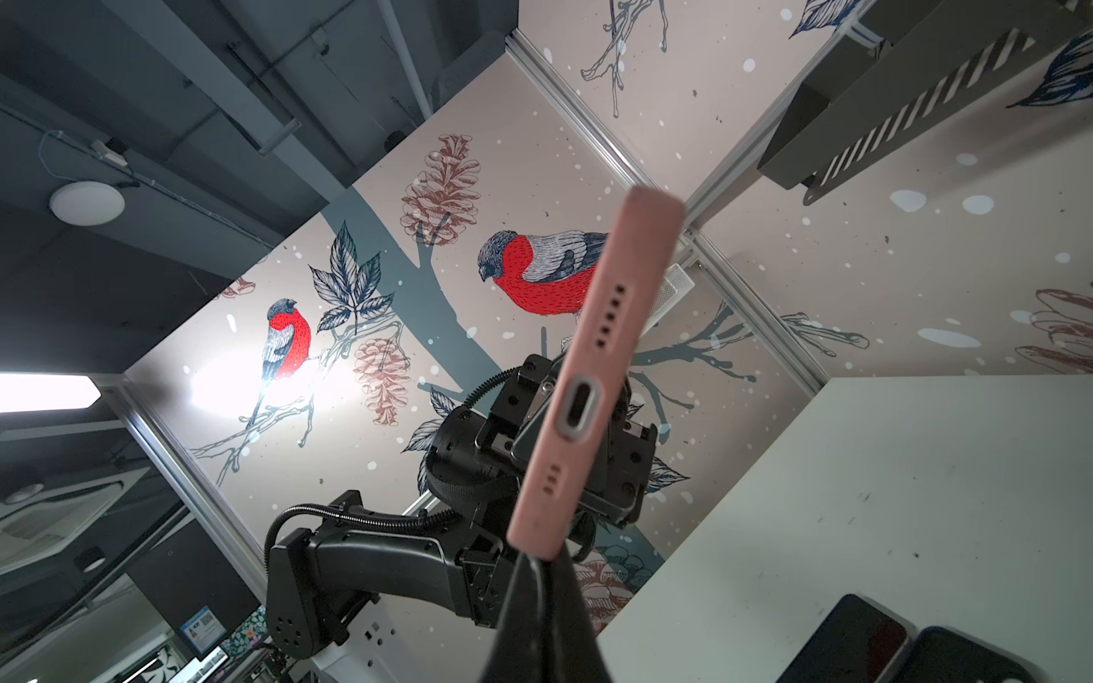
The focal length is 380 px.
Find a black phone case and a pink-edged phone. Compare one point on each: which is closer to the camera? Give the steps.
Black phone case: pixel (946, 658), depth ≈ 31.3 cm
Pink-edged phone: pixel (632, 266), depth ≈ 6.2 cm
Compare the depths: 6.2 < 31.3
Closer: pink-edged phone
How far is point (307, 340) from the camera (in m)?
0.778
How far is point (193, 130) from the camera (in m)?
2.364
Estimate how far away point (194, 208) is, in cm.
221.7
